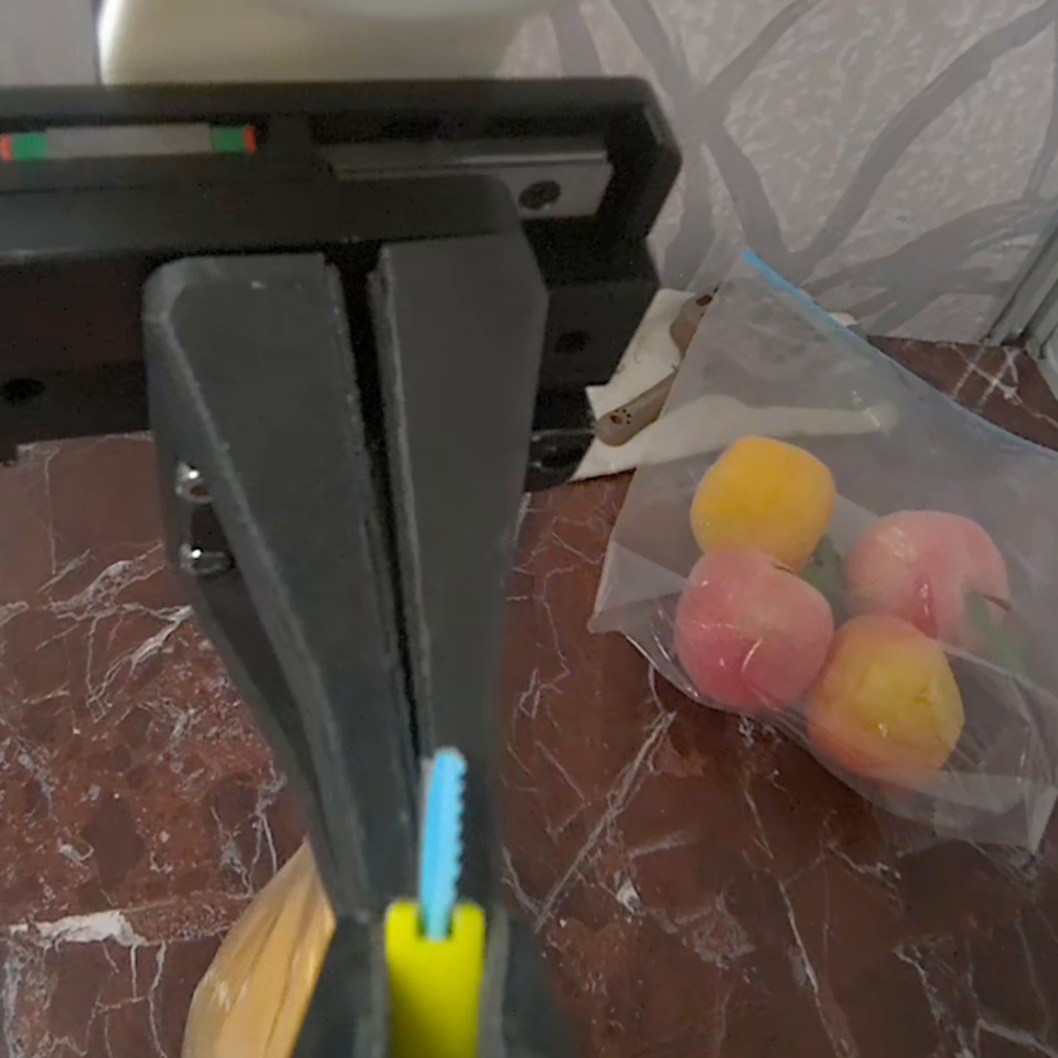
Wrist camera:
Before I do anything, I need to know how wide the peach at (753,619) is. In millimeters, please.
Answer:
68 mm.
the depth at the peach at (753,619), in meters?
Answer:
0.475 m.
